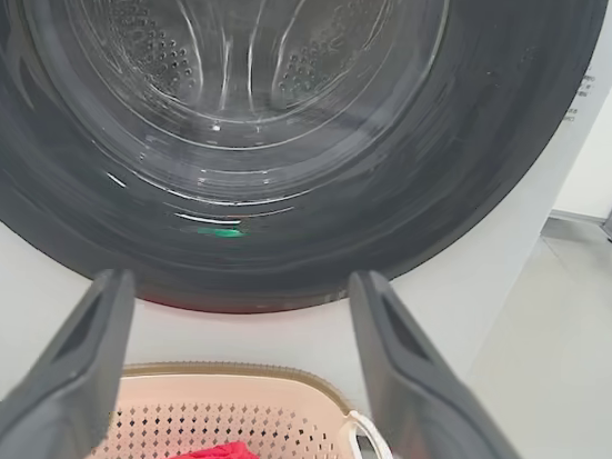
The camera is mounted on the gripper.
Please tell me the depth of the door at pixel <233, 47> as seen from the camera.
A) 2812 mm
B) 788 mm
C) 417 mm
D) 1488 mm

C

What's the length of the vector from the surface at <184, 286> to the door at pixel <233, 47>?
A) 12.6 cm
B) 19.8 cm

B

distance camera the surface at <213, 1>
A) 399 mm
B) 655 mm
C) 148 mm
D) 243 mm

A

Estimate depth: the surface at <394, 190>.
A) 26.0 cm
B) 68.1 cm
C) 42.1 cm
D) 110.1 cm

C

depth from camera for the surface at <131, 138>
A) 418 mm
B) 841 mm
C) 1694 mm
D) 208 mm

A

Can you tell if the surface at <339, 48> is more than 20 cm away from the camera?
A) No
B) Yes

B

